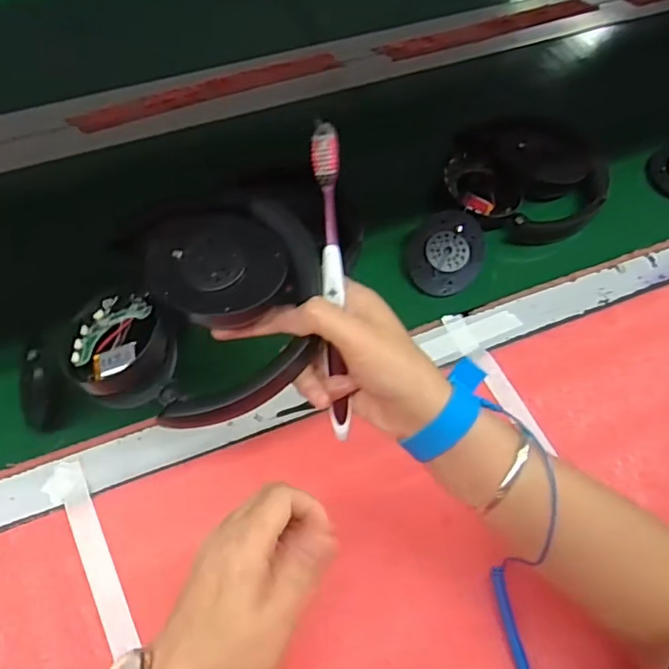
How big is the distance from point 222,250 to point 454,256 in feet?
0.880

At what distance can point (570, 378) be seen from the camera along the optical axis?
0.514 metres

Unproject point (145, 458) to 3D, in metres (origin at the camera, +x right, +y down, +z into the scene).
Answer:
(-0.148, 0.097, 0.426)

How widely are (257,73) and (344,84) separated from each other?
99mm

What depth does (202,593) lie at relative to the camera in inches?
10.26

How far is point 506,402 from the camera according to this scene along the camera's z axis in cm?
49.6

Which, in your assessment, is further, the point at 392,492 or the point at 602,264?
the point at 602,264

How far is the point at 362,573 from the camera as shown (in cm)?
39.7

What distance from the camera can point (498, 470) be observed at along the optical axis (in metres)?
0.340

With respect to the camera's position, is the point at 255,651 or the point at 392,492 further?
the point at 392,492

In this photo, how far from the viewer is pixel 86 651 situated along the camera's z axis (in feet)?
1.119

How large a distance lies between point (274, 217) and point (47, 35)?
59.9 centimetres

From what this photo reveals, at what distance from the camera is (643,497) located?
0.467m

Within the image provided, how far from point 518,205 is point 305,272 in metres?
0.318

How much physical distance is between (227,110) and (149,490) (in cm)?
42.2

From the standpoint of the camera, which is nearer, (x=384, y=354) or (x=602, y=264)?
(x=384, y=354)

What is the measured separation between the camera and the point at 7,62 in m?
0.750

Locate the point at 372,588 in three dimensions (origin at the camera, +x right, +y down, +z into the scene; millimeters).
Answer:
(27, 181, 394)

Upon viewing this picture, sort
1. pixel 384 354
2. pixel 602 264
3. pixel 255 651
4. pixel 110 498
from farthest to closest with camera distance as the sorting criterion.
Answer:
pixel 602 264 > pixel 110 498 > pixel 384 354 > pixel 255 651

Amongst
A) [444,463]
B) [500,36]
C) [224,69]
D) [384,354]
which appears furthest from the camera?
[500,36]

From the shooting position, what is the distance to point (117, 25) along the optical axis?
761mm

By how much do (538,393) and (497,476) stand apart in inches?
7.04

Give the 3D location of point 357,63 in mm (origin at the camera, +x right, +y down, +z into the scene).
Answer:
(22, -304, 705)
